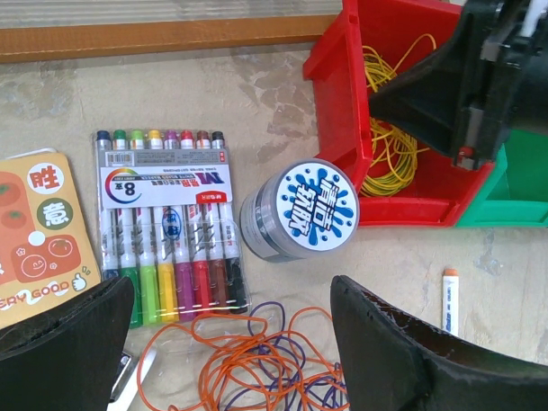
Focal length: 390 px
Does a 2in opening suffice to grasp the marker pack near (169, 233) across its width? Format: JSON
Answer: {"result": false}
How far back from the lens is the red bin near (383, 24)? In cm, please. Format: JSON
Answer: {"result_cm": 32.0}
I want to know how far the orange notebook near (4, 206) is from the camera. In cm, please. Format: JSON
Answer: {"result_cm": 24.7}
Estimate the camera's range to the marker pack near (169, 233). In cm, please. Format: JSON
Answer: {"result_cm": 27.4}
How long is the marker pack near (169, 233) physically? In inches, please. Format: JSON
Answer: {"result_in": 5.5}
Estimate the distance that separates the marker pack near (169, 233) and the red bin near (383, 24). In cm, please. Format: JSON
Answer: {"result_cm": 24.5}
